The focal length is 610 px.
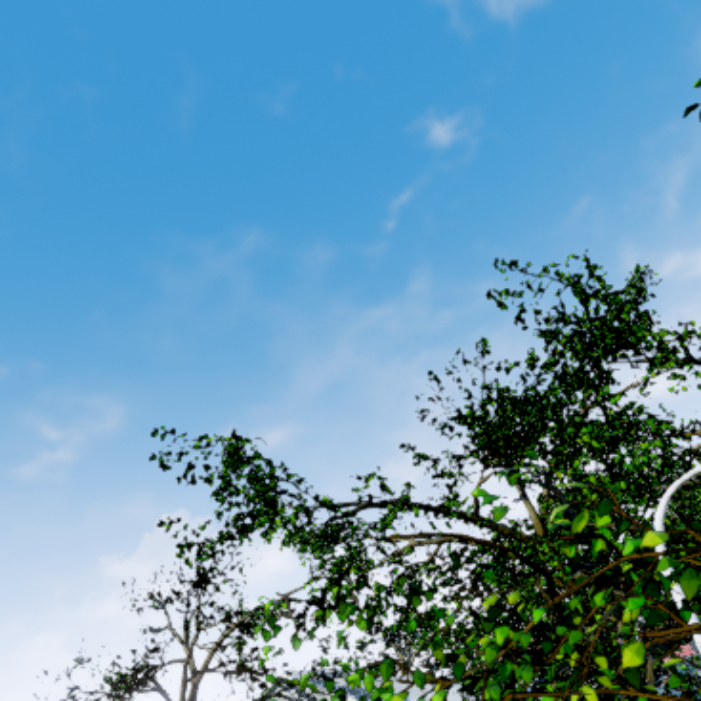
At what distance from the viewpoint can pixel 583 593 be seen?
4.13 meters

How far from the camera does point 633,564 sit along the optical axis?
370cm

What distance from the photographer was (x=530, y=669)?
11.4 feet

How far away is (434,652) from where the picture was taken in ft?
15.0

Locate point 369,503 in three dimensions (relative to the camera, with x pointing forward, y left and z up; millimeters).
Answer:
(16583, -521, -4278)

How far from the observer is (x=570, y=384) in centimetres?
1449

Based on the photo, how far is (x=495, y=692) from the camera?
343 centimetres

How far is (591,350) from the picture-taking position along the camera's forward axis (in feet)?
49.5

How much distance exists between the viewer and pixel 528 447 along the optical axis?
16.4 metres

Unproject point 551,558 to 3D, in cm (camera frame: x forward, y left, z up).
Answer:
(1077, -358, -377)

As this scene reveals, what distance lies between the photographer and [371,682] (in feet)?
12.7
